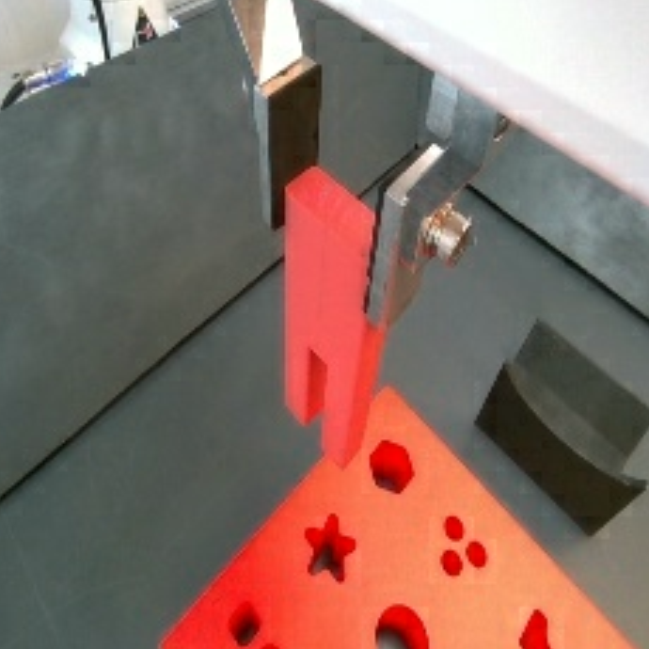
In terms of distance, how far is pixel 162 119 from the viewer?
43.3cm

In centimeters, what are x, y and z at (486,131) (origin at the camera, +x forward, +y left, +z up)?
(10.2, -3.7, 3.3)

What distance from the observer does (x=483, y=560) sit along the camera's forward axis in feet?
1.065

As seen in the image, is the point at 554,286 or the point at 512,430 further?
the point at 554,286

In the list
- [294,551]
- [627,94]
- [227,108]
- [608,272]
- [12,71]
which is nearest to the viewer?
[627,94]

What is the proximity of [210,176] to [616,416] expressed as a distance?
43.8 centimetres

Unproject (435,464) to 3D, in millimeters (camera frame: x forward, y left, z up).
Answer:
(353, -88, -83)

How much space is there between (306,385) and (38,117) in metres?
0.329

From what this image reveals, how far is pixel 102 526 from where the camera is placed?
0.356m

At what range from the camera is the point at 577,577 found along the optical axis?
367 mm

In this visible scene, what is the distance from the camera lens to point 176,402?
0.419 m

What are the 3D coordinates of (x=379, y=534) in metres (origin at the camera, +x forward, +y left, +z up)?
(0.321, -0.040, -0.115)

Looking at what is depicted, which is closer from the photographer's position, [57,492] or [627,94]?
[627,94]

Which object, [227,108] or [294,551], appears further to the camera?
[227,108]

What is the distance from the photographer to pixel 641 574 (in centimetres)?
37.2

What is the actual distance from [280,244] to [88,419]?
0.245 metres

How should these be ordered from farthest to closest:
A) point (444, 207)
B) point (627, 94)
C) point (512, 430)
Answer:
point (512, 430)
point (444, 207)
point (627, 94)

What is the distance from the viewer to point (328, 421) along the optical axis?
0.685ft

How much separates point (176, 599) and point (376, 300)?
287 mm

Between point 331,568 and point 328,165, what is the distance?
0.353 m

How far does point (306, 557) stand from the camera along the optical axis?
309 millimetres

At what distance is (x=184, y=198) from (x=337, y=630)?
331mm

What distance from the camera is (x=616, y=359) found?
488 millimetres
